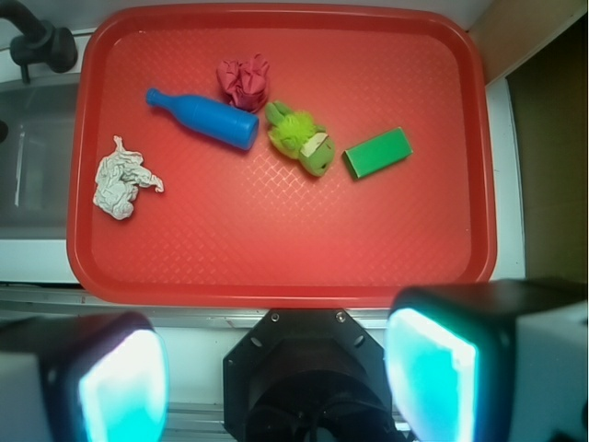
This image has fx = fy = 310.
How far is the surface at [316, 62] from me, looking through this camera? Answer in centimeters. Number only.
30.8
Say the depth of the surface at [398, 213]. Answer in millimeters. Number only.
296
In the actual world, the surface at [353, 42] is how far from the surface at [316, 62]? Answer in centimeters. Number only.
4.7
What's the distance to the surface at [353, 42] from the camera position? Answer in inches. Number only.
12.2
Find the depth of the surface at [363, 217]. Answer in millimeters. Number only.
295
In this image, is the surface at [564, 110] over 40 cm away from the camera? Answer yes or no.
No.
